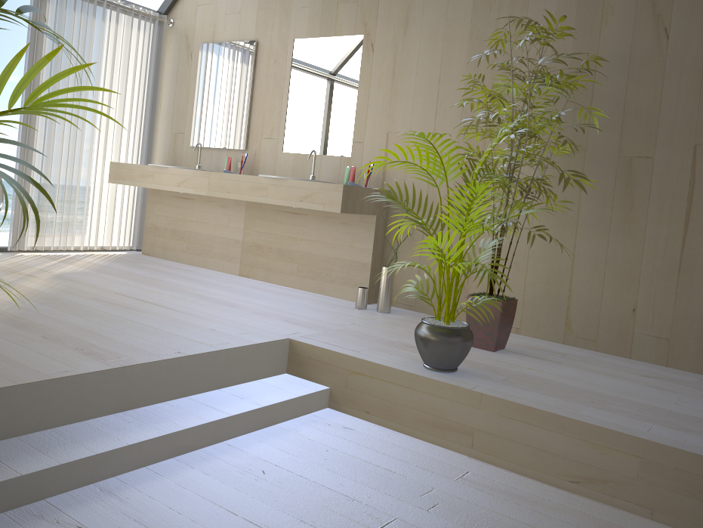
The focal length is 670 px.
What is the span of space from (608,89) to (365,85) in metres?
1.66

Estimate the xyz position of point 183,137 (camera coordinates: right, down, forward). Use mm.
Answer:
(-1457, -1092, 5734)

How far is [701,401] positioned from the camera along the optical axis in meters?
2.90

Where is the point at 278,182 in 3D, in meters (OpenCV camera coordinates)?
(-0.48, -0.54, 4.39)

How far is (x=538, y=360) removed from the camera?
3355mm

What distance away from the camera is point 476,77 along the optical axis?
4.11m

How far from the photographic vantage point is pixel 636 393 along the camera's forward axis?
9.60ft

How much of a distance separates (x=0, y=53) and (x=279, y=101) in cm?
1143

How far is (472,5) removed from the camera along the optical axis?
4.11 m

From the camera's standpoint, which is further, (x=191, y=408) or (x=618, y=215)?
(x=618, y=215)

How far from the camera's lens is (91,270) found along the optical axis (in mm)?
4672

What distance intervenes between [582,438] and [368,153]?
2657 mm

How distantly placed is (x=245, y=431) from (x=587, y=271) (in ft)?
6.97

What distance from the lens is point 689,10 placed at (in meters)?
3.39

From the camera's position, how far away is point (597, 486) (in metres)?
2.42

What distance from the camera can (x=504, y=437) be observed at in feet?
8.61

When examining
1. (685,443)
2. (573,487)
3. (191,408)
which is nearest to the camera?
(685,443)

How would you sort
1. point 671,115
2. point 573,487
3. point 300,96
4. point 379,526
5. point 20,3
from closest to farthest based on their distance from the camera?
point 379,526, point 573,487, point 671,115, point 300,96, point 20,3

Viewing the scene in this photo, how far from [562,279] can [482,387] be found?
4.42 feet

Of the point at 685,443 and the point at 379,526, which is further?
the point at 685,443

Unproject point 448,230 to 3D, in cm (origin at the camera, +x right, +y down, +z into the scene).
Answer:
(39, -13, 267)

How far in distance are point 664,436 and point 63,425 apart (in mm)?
2076

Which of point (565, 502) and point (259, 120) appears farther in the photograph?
point (259, 120)
